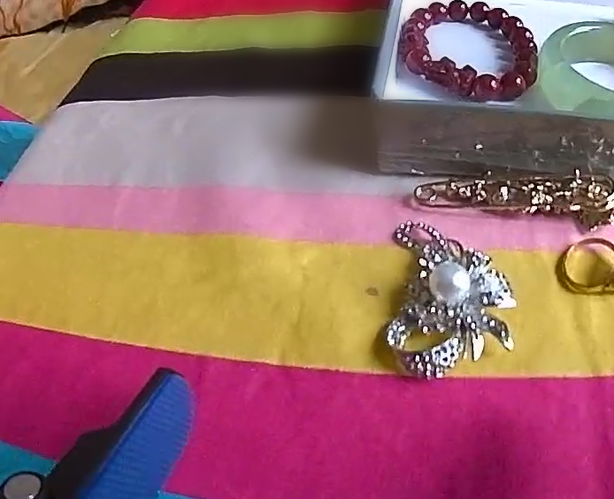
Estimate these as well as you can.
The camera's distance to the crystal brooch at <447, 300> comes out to 14.8 centimeters.
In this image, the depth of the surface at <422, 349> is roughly 14.9 centimeters.
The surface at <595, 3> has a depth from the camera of 27.0 centimeters.
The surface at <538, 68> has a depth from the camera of 20.6 centimeters.
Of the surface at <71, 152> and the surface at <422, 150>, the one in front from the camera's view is the surface at <422, 150>.
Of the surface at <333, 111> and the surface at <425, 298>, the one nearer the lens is the surface at <425, 298>.
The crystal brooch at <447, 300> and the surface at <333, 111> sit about 11.4 centimeters from each other.
